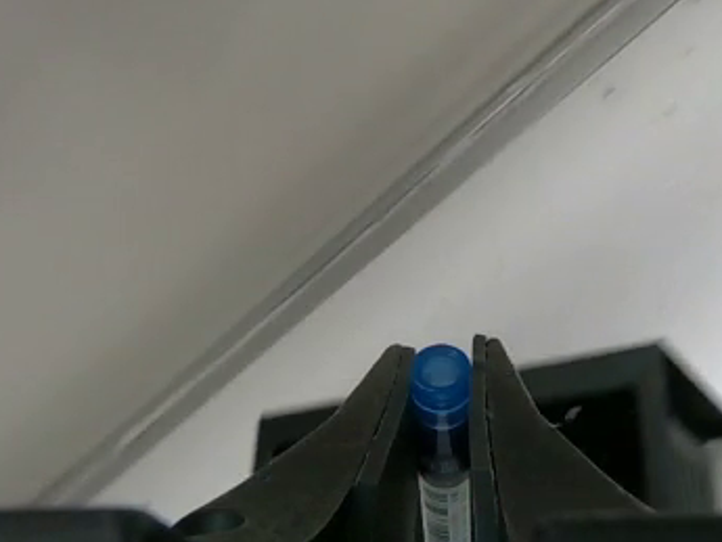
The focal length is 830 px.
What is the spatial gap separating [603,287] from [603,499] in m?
0.39

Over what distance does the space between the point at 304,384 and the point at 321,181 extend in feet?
0.44

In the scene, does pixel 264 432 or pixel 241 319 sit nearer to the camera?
pixel 264 432

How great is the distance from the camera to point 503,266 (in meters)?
0.49

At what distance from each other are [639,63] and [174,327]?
14.31 inches

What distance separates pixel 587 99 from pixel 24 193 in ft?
1.09

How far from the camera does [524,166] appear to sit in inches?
20.24

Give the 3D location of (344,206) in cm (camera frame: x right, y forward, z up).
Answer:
(-1.0, 59.0, 4.6)

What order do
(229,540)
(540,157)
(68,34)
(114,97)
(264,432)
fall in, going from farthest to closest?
(540,157)
(114,97)
(68,34)
(264,432)
(229,540)

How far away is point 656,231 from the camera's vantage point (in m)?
0.44

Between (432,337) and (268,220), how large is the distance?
0.14 m

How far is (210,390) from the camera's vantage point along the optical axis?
60.5 cm

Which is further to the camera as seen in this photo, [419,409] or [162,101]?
[162,101]

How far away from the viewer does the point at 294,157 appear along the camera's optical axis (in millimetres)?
539

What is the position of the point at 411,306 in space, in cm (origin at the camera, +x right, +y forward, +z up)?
(3.3, 52.4, -2.2)

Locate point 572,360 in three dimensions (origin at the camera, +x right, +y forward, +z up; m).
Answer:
(0.078, 0.300, -0.033)

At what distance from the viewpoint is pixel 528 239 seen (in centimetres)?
49.0

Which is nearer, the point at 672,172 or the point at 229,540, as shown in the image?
the point at 229,540

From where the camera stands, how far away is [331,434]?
0.332ft

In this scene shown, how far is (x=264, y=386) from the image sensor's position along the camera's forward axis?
0.57 meters

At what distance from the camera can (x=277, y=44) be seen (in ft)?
1.55

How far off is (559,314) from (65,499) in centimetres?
41.1

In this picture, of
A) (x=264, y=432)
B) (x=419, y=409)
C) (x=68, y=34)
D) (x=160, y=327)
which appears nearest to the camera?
(x=419, y=409)
